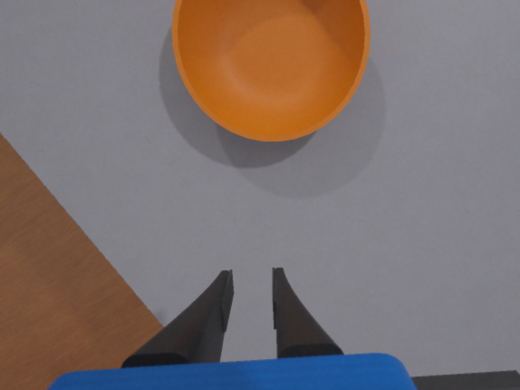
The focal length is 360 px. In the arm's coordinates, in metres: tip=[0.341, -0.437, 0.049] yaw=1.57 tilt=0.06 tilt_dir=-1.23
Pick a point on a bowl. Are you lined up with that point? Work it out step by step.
Bowl: pixel (271, 61)
Spot straight below the gripper: (268, 209)
Gap right in the image ~ 0.007 m
Gap up in the image ~ 0.093 m
Image right, in the arm's axes = (cos(yaw), sin(yaw)) = (cos(1.57), sin(1.57)) = (0.001, 1.000)
Image up, in the arm's axes = (-sin(yaw), cos(yaw)) = (-1.000, 0.001)
Move = gap right * image right + gap up * image up = 0.007 * (0.001, 1.000) + 0.093 * (-1.000, 0.001) = (-0.093, 0.007) m
Target = tip + move = (0.341, -0.437) + (-0.093, 0.007) = (0.248, -0.430) m
Distance to move = sqrt((-0.093)**2 + 0.007**2) = 0.093 m
Lined up (within 0.02 m)? 0.093 >= 0.02, so no
